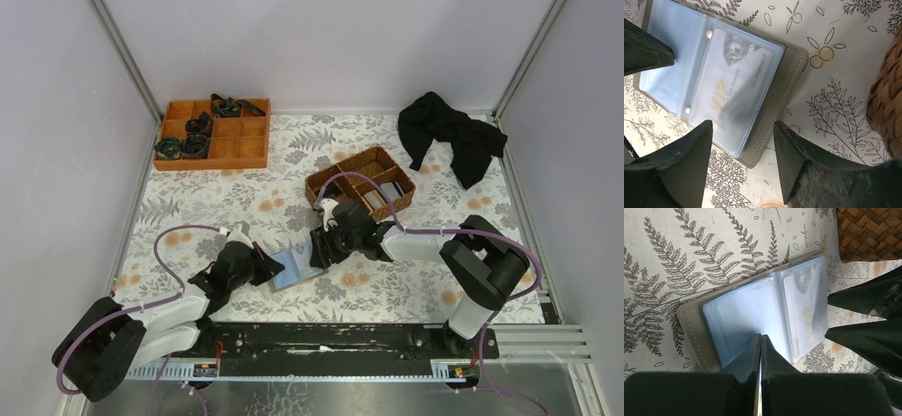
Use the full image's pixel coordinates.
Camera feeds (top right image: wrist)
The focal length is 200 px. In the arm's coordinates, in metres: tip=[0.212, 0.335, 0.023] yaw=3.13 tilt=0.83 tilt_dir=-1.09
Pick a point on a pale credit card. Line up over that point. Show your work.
Pale credit card: at (736, 87)
Where the gripper would land: (749, 121)
Offset right in the picture ~ -0.011 m
Offset up in the picture ~ 0.028 m
Picture right, in the arm's axes = (cos(yaw), sin(yaw)) = (cos(3.13), sin(3.13)) = (-1.000, 0.012)
Picture up, in the arm's axes = (-sin(yaw), cos(yaw)) = (-0.012, -1.000)
Move = offset right * picture right + offset up * picture up = -0.011 * (-1.000, 0.012) + 0.028 * (-0.012, -1.000) = (0.011, -0.028) m
Goal = tip + move = (0.212, 0.335) + (0.011, -0.028) = (0.223, 0.307) m
Distance to move = sqrt(0.011**2 + (-0.028)**2) = 0.030 m
Lined up already (within 0.02 m)? 0.030 >= 0.02, so no
